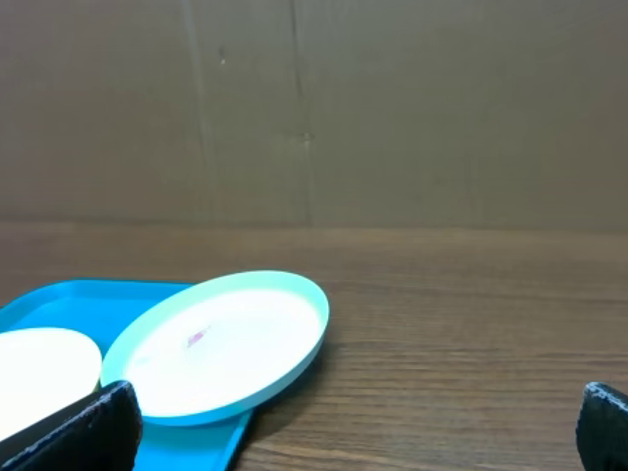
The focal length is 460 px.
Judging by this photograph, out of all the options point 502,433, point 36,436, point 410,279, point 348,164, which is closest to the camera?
point 36,436

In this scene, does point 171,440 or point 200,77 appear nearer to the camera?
point 171,440

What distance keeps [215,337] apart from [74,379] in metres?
0.112

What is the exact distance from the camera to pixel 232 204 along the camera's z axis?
68.7 cm

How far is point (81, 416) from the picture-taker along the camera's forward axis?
0.080 m

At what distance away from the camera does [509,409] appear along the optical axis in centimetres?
32.3

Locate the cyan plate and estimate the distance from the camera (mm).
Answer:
[221, 344], 411 mm

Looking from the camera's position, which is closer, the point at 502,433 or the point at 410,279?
the point at 502,433

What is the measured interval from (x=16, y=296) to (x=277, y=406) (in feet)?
1.152

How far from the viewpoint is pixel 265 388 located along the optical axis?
0.321m

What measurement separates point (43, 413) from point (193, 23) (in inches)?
18.62

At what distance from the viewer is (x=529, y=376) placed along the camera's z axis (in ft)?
1.149

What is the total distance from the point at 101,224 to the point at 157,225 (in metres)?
0.088

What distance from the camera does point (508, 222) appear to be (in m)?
0.596

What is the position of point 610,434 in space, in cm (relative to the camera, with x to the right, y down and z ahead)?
(5.4, 3.6, 7.8)

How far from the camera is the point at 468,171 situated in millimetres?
583

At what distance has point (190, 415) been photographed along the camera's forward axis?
313 millimetres

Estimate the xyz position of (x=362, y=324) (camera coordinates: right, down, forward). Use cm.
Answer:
(4.7, 8.4, 43.2)
